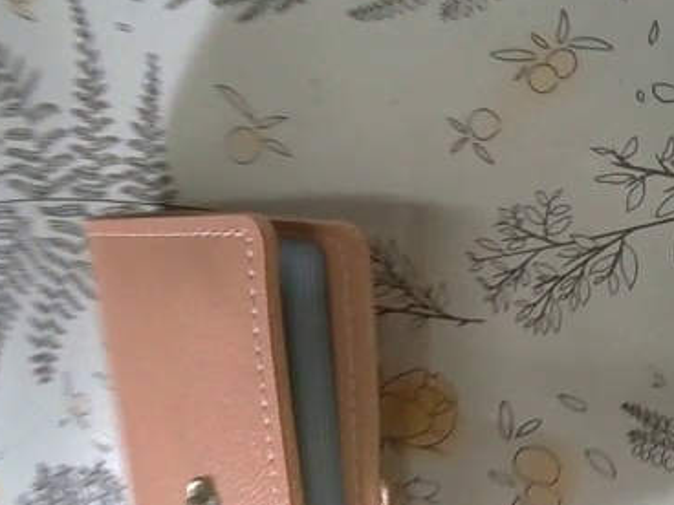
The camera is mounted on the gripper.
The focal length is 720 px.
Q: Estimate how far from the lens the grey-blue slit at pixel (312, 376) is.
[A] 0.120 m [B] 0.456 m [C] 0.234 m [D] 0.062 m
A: A
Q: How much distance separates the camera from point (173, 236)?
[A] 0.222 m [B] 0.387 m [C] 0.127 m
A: C
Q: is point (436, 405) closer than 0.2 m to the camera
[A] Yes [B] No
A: A
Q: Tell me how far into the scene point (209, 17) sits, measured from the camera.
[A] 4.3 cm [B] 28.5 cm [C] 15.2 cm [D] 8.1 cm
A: C
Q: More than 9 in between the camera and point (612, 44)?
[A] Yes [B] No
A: B
